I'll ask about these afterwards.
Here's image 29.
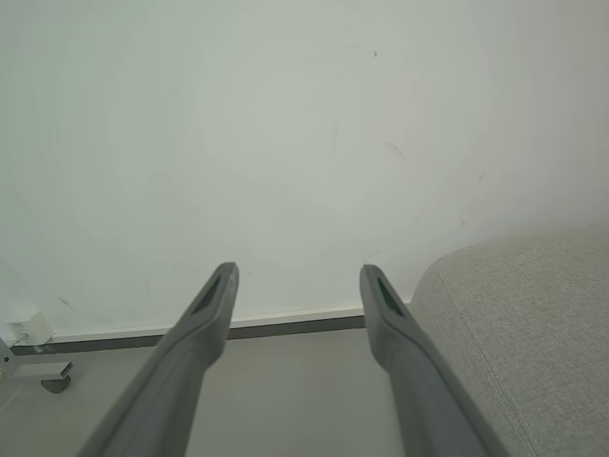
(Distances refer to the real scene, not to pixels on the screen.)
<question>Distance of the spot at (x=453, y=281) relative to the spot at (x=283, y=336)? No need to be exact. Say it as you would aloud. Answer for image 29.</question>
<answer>fifty-four centimetres</answer>
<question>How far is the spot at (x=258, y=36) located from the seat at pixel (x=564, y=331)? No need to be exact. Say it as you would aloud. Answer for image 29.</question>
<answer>fifty-eight centimetres</answer>
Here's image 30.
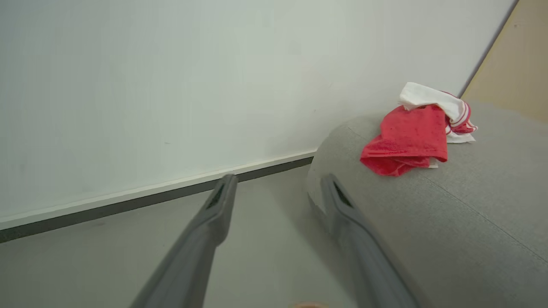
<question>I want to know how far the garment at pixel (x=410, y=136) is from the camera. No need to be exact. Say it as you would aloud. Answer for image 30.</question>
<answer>thirty-seven centimetres</answer>
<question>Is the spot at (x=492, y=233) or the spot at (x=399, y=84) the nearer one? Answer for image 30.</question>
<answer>the spot at (x=492, y=233)</answer>
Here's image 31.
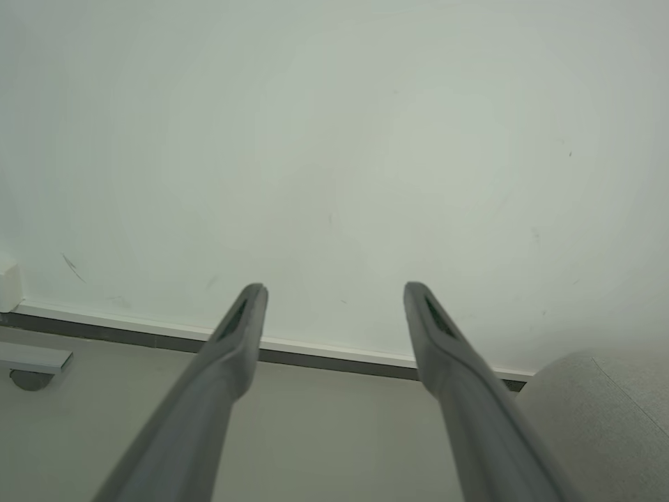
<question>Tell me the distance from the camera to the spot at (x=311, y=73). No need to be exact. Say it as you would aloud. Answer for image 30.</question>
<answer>sixty-four centimetres</answer>
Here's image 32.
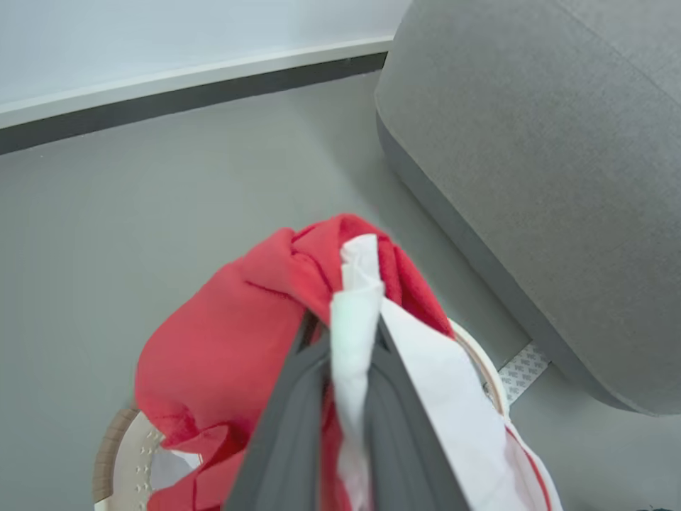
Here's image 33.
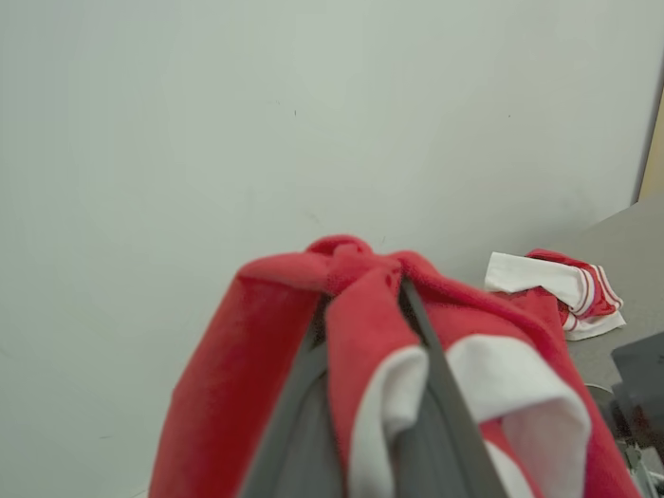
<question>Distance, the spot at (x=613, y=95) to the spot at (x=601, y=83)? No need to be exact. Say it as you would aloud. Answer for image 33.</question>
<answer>nine centimetres</answer>
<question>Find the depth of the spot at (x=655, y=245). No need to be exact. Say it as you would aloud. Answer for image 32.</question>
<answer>thirty centimetres</answer>
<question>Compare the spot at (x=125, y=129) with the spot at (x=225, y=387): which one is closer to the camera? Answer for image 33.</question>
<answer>the spot at (x=225, y=387)</answer>
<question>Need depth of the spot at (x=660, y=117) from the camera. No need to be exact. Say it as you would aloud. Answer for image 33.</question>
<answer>one hundred twenty-nine centimetres</answer>
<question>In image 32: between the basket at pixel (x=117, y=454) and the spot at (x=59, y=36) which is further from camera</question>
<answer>the spot at (x=59, y=36)</answer>
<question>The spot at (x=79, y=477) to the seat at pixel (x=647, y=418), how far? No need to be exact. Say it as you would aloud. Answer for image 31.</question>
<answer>eighty-two centimetres</answer>
